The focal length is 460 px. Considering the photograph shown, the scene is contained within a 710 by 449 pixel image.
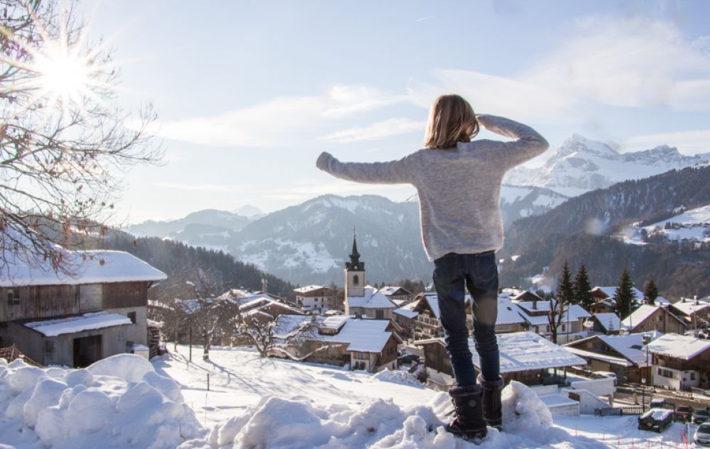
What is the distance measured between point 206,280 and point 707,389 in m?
40.2

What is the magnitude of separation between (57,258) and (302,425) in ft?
20.0

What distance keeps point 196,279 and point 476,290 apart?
34353mm

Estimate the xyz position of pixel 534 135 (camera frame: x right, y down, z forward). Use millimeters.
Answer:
(1457, -721, 3717)

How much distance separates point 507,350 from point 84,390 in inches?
1003

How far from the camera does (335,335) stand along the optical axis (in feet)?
141

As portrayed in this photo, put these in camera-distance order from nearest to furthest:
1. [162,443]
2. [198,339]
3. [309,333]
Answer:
[162,443] → [309,333] → [198,339]

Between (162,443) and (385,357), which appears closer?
(162,443)

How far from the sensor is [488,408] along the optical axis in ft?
12.5

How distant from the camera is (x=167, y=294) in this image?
1639 inches

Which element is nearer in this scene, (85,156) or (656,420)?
(85,156)

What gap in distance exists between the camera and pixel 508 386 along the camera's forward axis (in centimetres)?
436

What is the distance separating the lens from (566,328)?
61.6m

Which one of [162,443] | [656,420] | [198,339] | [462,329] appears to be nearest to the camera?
[462,329]

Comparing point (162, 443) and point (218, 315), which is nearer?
point (162, 443)

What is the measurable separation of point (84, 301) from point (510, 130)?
85.6 feet

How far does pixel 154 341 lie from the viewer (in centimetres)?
2955

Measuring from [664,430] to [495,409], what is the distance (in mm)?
20088

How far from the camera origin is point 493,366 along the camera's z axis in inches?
147

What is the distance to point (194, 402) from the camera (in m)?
10.1

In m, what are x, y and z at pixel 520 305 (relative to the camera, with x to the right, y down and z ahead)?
(23.07, 11.27, 63.66)

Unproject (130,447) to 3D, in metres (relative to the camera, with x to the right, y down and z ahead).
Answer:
(-2.18, 2.17, 4.43)

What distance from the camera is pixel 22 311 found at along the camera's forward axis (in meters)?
21.8
